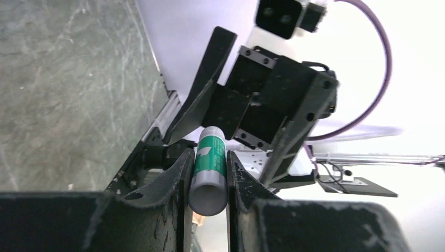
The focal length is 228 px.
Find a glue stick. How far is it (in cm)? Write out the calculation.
Pixel: (208, 160)
Edge pixels: (194, 171), (225, 171)
Size in pixels = 225 − 194 = 31 px
Physical size ≈ 1.5 cm
Distance from the camera = focal length × physical size ÷ size in pixels = 228 × 1.5 ÷ 31 = 11.0 cm
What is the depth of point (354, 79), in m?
0.724
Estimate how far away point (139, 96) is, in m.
0.615
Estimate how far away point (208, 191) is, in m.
0.081
